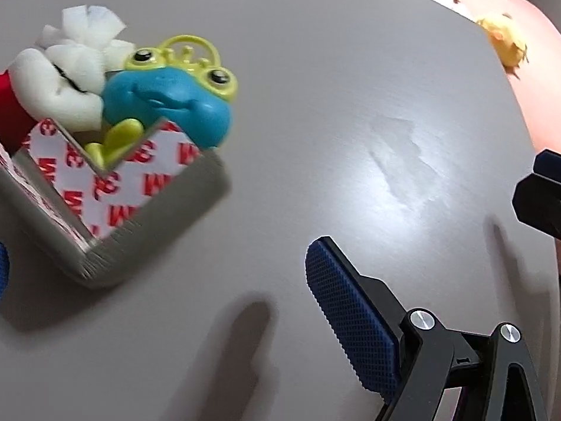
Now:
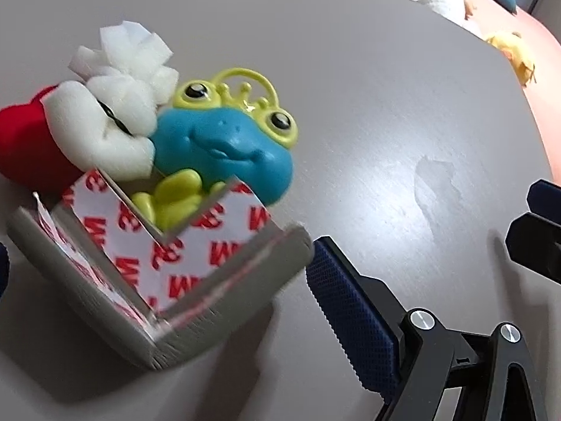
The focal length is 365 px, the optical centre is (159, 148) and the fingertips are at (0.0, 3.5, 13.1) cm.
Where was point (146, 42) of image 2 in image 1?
[102, 18]
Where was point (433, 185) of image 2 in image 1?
[406, 161]
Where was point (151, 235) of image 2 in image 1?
[91, 169]
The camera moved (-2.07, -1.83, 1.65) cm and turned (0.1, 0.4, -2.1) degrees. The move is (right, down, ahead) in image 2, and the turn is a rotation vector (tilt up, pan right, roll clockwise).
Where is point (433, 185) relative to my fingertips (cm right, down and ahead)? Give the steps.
Same point in image 1: (406, 161)
Lens distortion: too large to triangulate
Depth by eye ≈ 14.8 cm
Right of the camera ≈ 14.1 cm
Down from the camera ≈ 1.9 cm
From the fingertips = (right, down, depth) - fingertips = (14.1, 1.9, 14.8) - (0.0, 3.5, 13.1) = (14.1, -1.6, 1.7) cm
Is that point where the fingertips would close? no
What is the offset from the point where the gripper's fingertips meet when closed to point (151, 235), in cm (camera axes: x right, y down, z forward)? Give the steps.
Same point in image 1: (91, 169)
Lens distortion: small
Without the rotation = (91, 169) rotated by (-0.1, -0.4, 2.1) degrees = (88, 167)
Disparity in y = 167 - 235 = -68 px
Pixels from centre = 167 - 148 = 19 px
Depth = (focal length × move down - pixels from centre × move ahead) / disparity = (365 × (-1.83) - 19 × 1.65) / (-68) = (-667.95 - 31.35) / (-68) = -699.3 / (-68) = 10.3 cm
Right of the camera = (x - centre x) × depth / focal length = (151 - 159) × 10.3 / 365 = -0.2 cm
Down from the camera = (y - centre y) × depth / focal length = (235 - 148) × 10.3 / 365 = 2.5 cm
From the fingertips = (right, down, depth) - fingertips = (-0.2, 2.5, 10.3) - (0.0, 3.5, 13.1) = (-0.2, -1.0, -2.8) cm
Is that point where the fingertips would close? maybe
